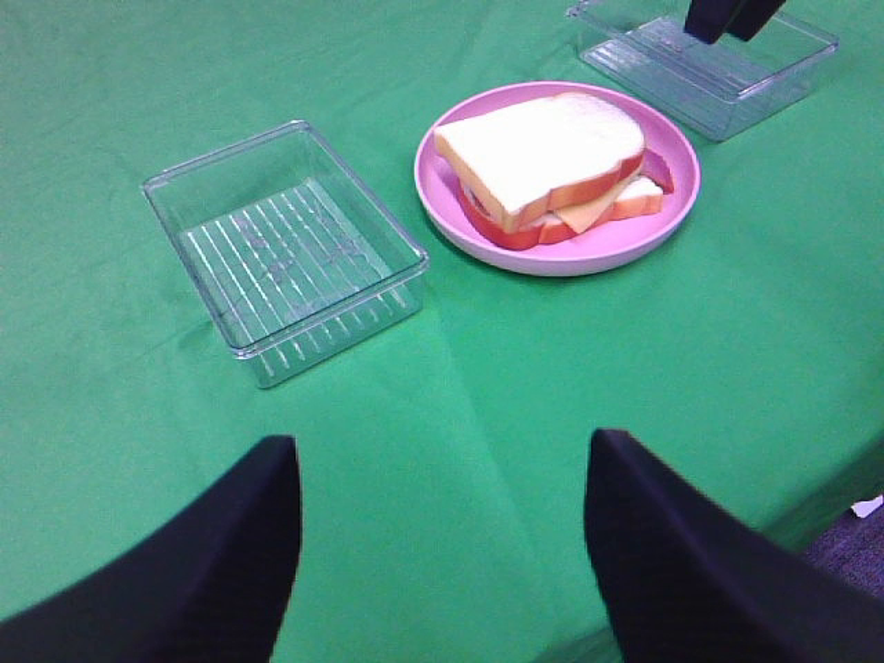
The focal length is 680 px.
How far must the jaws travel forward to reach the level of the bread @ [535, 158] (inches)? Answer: Around 15.3 in.
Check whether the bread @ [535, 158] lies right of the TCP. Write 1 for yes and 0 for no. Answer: 1
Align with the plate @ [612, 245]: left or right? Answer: Right.
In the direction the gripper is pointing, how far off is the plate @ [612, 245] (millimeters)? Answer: Around 372 mm.
